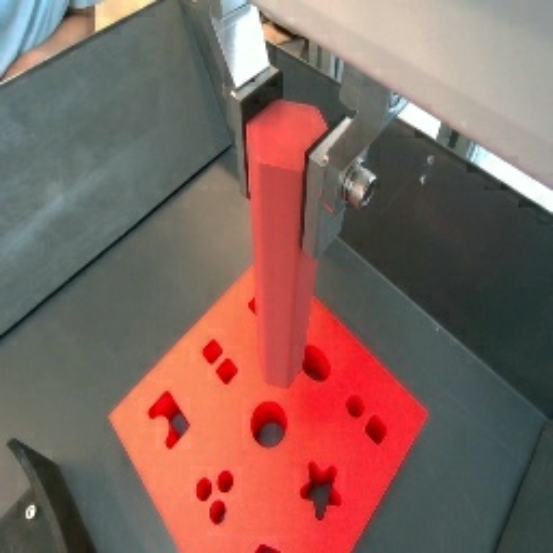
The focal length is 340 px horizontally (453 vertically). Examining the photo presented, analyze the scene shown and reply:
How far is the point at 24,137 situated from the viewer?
45.4 cm

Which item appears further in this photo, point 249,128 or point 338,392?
point 338,392

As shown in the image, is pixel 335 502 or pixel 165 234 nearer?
pixel 335 502

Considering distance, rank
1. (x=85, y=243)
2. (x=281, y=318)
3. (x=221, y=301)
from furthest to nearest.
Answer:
(x=85, y=243), (x=221, y=301), (x=281, y=318)

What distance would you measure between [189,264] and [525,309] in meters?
0.41

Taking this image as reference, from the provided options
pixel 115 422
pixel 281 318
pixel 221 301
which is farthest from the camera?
pixel 221 301

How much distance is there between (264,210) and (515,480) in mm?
377

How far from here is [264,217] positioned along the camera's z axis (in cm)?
13.7

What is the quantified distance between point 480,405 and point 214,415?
0.980 ft

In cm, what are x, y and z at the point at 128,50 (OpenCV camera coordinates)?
(-21.7, -25.9, 51.0)

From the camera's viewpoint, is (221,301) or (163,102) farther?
(163,102)

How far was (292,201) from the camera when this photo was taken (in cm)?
12.8

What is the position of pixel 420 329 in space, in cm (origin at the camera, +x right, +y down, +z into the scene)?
(19.0, 5.1, 42.6)

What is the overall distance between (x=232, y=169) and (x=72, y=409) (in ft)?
1.16

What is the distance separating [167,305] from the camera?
457 millimetres

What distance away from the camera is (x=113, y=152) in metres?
0.51

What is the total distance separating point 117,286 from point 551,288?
0.51 meters

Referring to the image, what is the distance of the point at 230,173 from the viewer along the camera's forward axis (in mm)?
569

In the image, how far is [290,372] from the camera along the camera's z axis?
209 mm

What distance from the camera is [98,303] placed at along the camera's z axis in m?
0.46

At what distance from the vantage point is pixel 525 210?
298 mm

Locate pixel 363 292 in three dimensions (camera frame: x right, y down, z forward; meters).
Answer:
(0.126, 0.017, 0.454)

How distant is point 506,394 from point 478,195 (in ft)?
0.62
